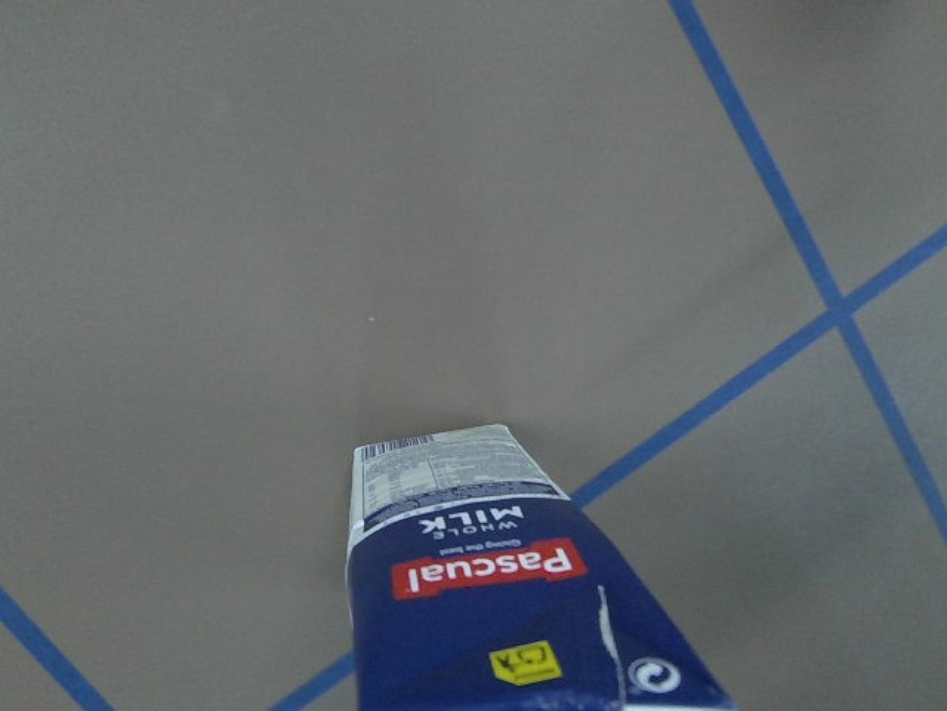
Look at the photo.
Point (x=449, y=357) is 0 mm above the work surface.
